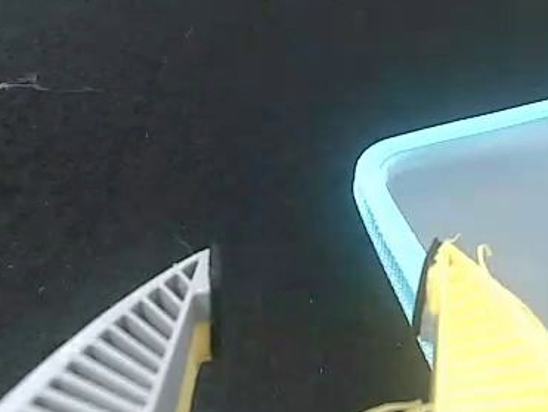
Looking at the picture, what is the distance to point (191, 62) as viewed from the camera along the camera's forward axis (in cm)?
40.4

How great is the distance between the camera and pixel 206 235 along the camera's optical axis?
0.307 m

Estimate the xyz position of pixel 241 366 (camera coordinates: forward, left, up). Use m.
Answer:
(0.257, 0.012, -0.061)

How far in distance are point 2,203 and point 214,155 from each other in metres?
0.104

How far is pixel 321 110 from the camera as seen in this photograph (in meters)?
0.366

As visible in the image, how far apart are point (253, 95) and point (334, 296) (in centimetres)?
14.8

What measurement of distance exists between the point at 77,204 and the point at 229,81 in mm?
117

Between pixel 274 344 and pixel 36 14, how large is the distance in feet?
1.013

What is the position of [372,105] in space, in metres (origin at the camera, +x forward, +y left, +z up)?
(0.366, -0.055, 0.056)

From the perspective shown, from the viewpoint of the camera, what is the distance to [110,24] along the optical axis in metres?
0.440

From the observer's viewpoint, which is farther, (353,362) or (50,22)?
(50,22)

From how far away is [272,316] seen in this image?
27.2 centimetres

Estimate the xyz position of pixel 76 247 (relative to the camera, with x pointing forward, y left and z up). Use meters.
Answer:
(0.308, 0.089, -0.018)

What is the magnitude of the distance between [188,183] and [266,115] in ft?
0.211

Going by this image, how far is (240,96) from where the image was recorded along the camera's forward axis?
0.378 metres

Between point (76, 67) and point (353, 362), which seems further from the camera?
point (76, 67)

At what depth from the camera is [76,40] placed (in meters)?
0.427

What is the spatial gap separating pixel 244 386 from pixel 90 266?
93 mm

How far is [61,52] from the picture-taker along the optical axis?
418 millimetres

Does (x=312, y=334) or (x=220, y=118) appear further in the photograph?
(x=220, y=118)

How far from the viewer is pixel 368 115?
0.361 metres
